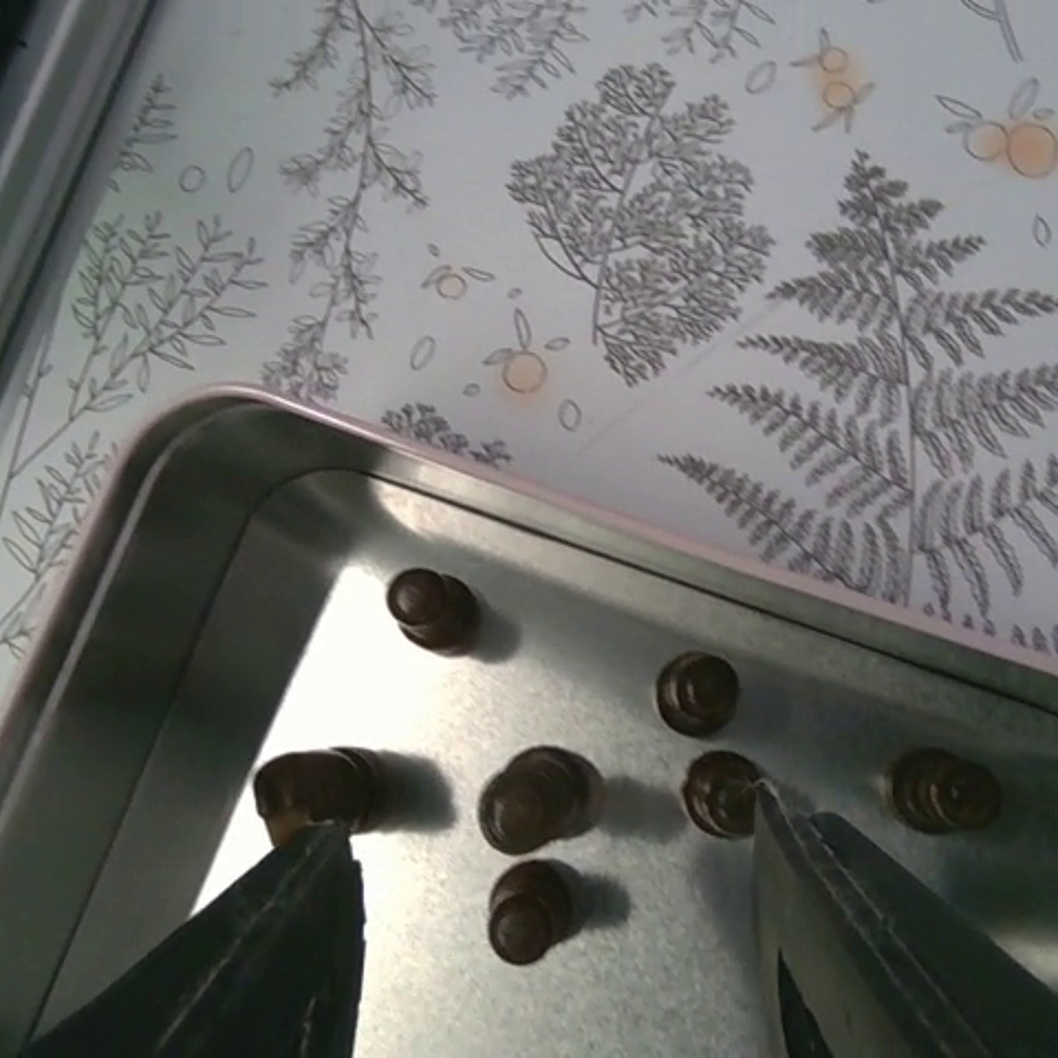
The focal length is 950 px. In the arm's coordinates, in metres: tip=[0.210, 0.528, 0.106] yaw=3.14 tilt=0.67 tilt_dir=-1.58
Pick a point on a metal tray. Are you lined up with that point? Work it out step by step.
Metal tray: pixel (225, 655)
Spot straight below the gripper: (581, 818)
Offset right in the image ≈ -0.071 m
Offset up in the image ≈ 0.031 m
Image right, in the arm's axes = (cos(yaw), sin(yaw)) = (cos(3.14), sin(3.14)) = (-1.000, 0.002)
Image up, in the arm's axes = (-sin(yaw), cos(yaw)) = (-0.002, -1.000)
Move = offset right · image right + offset up · image up = -0.071 · (-1.000, 0.002) + 0.031 · (-0.002, -1.000) = (0.071, -0.031) m
Goal = tip + move = (0.210, 0.528) + (0.071, -0.031) = (0.281, 0.497) m
Length of the move = √(0.071² + (-0.031)²) = 0.077 m
Lined up (within 0.02 m)? 0.077 ≥ 0.02, so no
